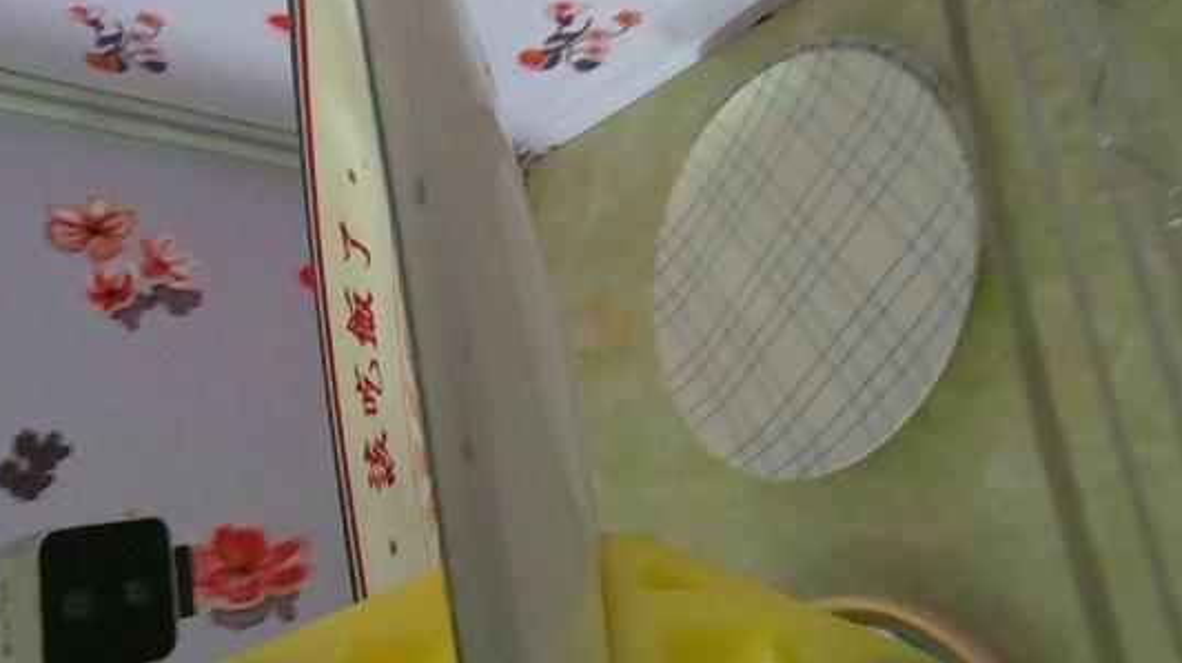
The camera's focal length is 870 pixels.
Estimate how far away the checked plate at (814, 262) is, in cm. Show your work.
True span ≈ 25.1 cm
Opposite edges: (762, 476), (869, 50)
Apparent span = √((869 − 762)² + (476 − 50)²) = 439 px
Distance = focal length × true span / apparent span = 870 × 25.1 / 439 = 49.7 cm
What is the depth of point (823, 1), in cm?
55.2
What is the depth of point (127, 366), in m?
0.734
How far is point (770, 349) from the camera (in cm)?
52.3
